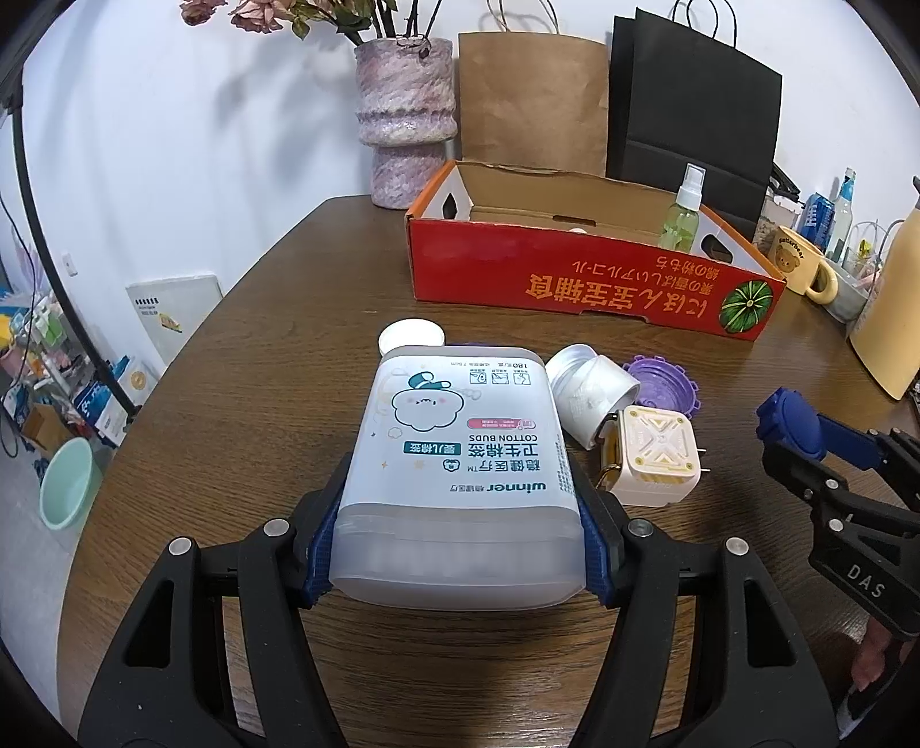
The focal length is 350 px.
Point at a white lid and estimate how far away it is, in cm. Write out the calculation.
Pixel: (410, 333)
Opposite edges: (378, 340), (441, 329)
Size in pixels = √((441 - 378)² + (340 - 329)²) = 64 px
True size ≈ 4.1 cm
Depth = focal length · true size / size in pixels = 350 · 4.1 / 64 = 22.4 cm
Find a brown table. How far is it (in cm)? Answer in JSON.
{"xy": [276, 373], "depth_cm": 21.7}
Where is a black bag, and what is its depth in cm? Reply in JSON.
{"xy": [695, 104], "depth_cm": 28.1}
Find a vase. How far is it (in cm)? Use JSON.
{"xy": [402, 114], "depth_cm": 33.5}
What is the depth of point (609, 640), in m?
0.104
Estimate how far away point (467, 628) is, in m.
0.113
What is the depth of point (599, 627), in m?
0.109
